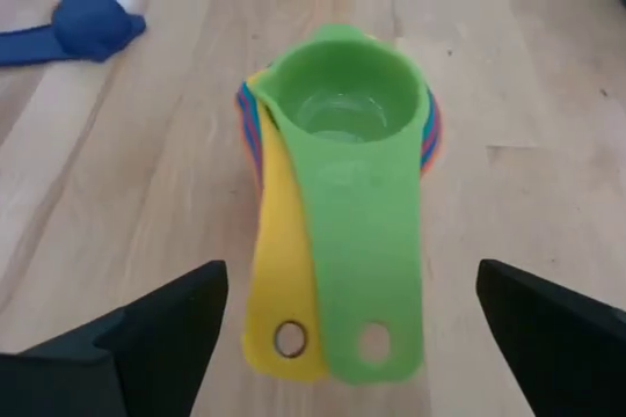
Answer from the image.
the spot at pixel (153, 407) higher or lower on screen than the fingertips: lower
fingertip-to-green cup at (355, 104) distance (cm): 8.0
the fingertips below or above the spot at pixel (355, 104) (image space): below
